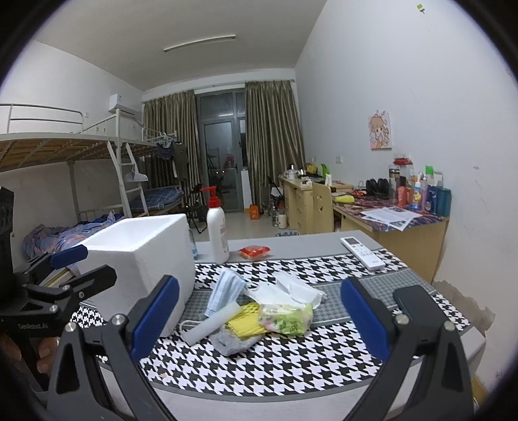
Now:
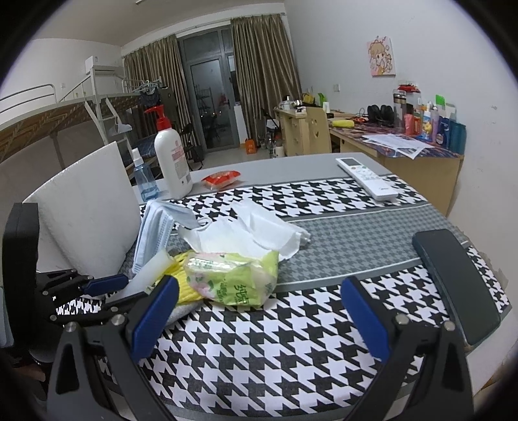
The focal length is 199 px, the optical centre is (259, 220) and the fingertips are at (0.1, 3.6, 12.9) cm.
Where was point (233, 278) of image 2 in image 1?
[291, 316]
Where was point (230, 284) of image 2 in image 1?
[288, 321]
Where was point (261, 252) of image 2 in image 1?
[298, 304]
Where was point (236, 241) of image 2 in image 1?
[281, 298]
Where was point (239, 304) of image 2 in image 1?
[291, 333]
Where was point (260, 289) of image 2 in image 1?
[304, 323]
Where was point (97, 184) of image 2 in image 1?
[174, 246]
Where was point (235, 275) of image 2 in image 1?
[292, 315]
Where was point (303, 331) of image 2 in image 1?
[328, 345]
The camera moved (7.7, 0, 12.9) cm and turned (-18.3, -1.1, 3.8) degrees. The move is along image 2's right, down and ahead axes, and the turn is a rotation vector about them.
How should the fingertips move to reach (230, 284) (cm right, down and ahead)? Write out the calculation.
Match in image 1: (288, 321)
Lens distortion: too large to triangulate
Depth by eye ≈ 15.7 cm
Right of the camera ≈ -2.4 cm
Down from the camera ≈ 5.3 cm
Offset = (right, down, depth) - fingertips = (-2.4, 5.3, 15.7) - (0.1, 3.6, 12.9) = (-2.5, 1.7, 2.8) cm
If I closed now, would that point be between the fingertips? no
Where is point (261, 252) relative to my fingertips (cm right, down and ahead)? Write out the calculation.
Match in image 1: (298, 304)
Lens distortion: too large to triangulate
Depth by eye ≈ 21.1 cm
Right of the camera = (x - centre x) × depth / focal length = (261 - 259) × 21.1 / 199 = 0.2 cm
Down from the camera = (y - centre y) × depth / focal length = (252 - 220) × 21.1 / 199 = 3.4 cm
Offset = (right, down, depth) - fingertips = (0.2, 3.4, 21.1) - (0.1, 3.6, 12.9) = (0.1, -0.2, 8.2) cm
If I closed now, would that point be between the fingertips? no
